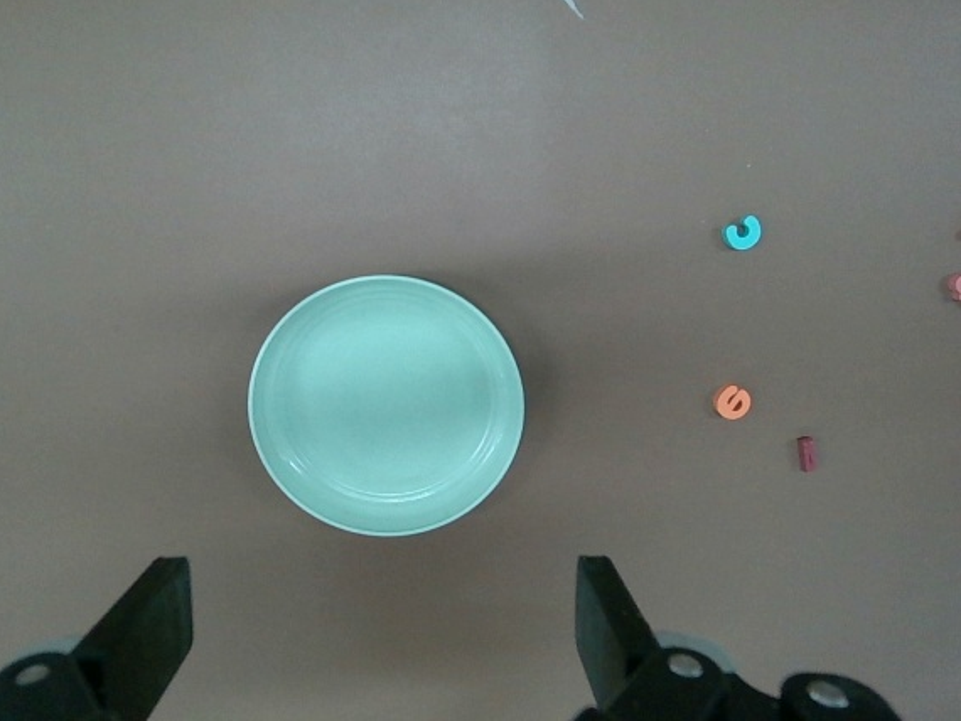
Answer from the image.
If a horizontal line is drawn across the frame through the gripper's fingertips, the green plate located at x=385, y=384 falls above it.
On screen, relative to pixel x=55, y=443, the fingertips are lower.
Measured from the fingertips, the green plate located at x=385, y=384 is 13 in away.
